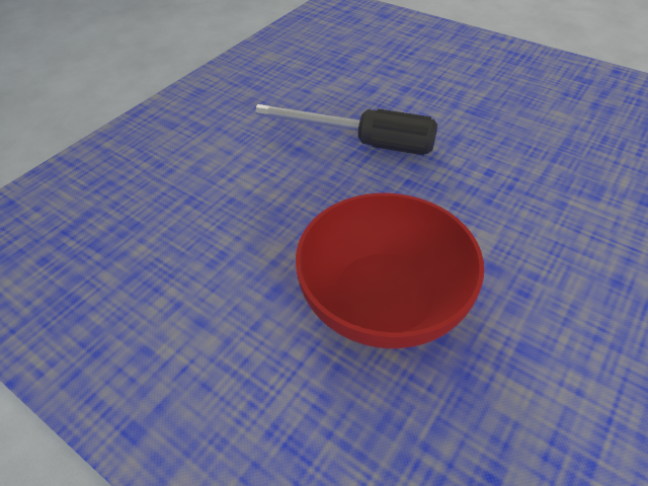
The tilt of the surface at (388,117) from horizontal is 8 degrees.
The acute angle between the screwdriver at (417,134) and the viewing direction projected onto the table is 72 degrees.
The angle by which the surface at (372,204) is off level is 84 degrees.
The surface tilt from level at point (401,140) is 69 degrees.
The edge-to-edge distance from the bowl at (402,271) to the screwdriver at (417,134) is 7.0 cm.
